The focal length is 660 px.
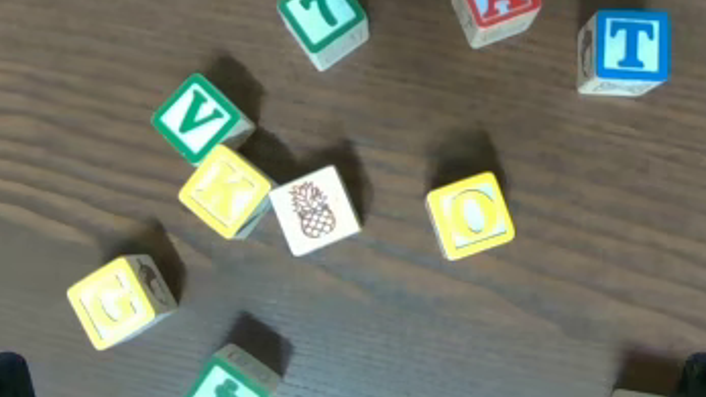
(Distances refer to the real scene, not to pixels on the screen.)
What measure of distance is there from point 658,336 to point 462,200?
110 mm

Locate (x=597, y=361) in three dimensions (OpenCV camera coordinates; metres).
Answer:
(0.108, 0.072, 0.298)

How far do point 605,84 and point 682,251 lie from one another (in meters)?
0.08

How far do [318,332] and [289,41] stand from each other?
0.453ft

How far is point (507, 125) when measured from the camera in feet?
1.01

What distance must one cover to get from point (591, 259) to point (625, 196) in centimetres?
3.3

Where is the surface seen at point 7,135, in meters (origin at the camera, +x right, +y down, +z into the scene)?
(-0.171, -0.031, 0.323)

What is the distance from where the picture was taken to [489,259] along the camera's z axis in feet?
1.00

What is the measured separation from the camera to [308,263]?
0.31 m

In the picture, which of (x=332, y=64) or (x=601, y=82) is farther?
(x=332, y=64)

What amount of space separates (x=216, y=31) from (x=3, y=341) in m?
0.18

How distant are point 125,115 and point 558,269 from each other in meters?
0.22

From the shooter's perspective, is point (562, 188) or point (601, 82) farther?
point (562, 188)

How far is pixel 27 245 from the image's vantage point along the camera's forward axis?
1.045 ft

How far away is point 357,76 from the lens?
12.32 inches

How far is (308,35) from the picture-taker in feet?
0.93

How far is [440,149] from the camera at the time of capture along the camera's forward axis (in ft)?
1.01

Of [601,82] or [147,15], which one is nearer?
[601,82]

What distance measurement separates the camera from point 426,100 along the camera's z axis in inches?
12.21

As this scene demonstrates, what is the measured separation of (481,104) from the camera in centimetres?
30.8

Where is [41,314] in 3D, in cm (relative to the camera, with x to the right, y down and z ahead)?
(-14.8, 5.5, 31.6)
